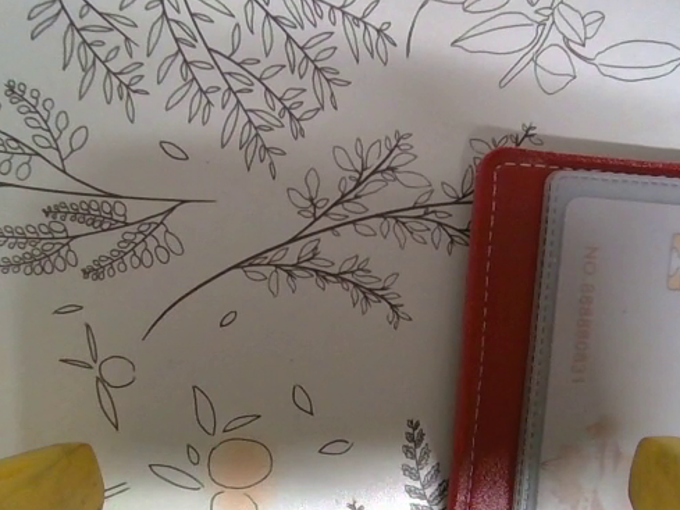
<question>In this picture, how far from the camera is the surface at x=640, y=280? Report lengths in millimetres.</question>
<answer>103 mm</answer>
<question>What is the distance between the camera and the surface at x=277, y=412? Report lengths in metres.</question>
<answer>0.109 m</answer>
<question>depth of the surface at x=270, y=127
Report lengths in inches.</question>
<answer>4.2 in</answer>
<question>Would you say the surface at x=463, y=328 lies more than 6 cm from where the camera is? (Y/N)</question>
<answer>Y</answer>
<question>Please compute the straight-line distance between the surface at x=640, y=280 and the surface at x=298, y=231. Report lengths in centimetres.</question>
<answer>6.8 cm</answer>
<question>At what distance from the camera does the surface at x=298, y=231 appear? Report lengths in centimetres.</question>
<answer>10.7 cm</answer>
